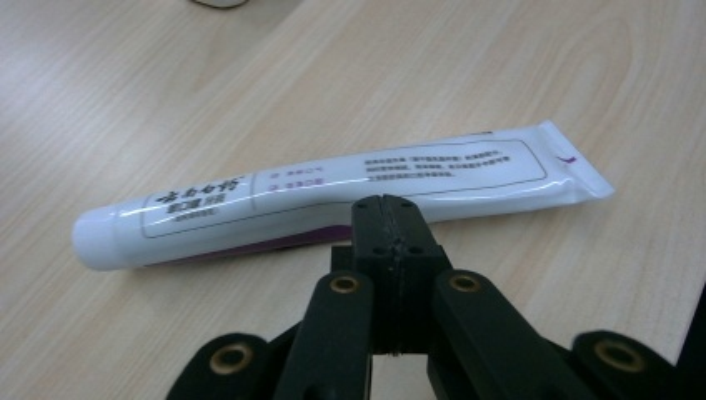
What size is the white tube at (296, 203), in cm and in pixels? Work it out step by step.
True span ≈ 20.1 cm
Edges: (73, 239), (584, 158)
Span in the image = √((584 - 73)² + (239 - 158)²) = 517 px
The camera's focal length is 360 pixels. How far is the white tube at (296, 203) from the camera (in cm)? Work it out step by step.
Depth = focal length · true span / span in the image = 360 · 20.1 / 517 = 14.0 cm
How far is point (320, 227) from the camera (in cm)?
14.3
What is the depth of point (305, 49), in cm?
20.9
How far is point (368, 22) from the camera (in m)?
0.210
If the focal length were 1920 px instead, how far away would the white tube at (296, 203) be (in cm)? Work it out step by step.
Depth = focal length · true span / span in the image = 1920 · 20.1 / 517 = 74.6 cm
